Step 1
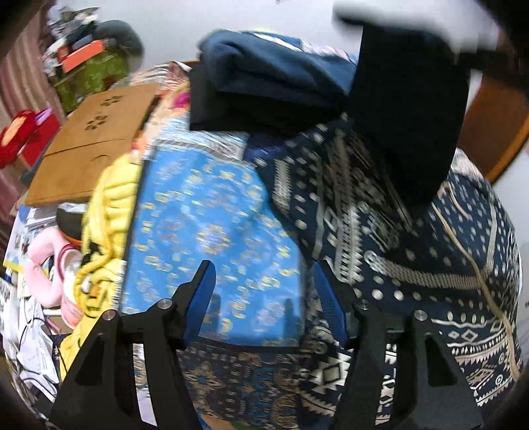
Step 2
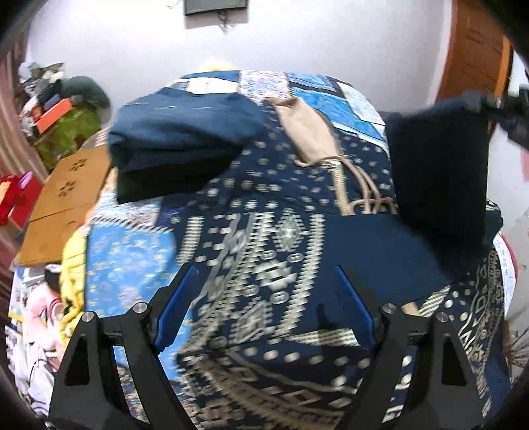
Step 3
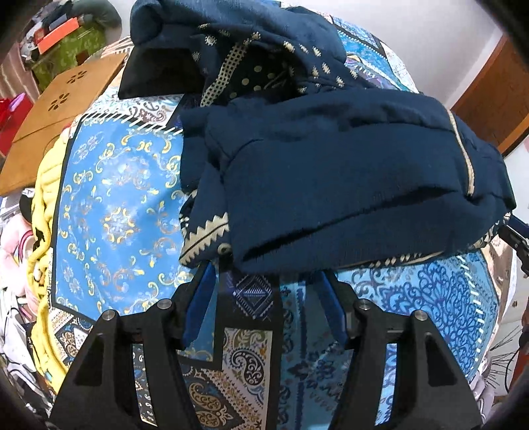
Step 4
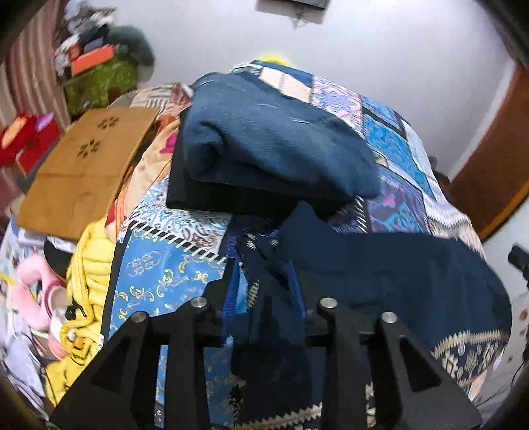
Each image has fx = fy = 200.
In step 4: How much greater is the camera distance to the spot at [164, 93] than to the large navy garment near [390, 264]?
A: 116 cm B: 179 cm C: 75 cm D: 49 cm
D: 49 cm
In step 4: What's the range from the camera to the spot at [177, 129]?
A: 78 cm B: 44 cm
B: 44 cm
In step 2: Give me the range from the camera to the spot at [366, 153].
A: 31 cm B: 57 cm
A: 31 cm
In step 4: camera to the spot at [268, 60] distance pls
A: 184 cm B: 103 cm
B: 103 cm
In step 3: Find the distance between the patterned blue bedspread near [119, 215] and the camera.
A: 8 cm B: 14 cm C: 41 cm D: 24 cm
B: 14 cm
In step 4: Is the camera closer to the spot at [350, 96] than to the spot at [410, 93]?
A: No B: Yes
B: Yes
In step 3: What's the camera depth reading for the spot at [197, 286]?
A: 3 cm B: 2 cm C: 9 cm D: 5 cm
C: 9 cm
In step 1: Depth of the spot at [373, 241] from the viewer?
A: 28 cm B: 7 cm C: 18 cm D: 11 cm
C: 18 cm
